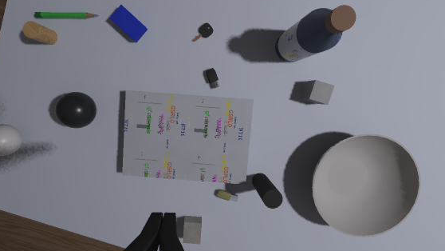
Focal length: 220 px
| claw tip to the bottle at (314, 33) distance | 30.0cm |
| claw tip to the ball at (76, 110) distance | 31.7cm |
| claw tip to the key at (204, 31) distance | 36.5cm |
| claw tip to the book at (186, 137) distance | 28.8cm |
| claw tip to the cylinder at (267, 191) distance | 28.2cm |
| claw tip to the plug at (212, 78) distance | 32.3cm |
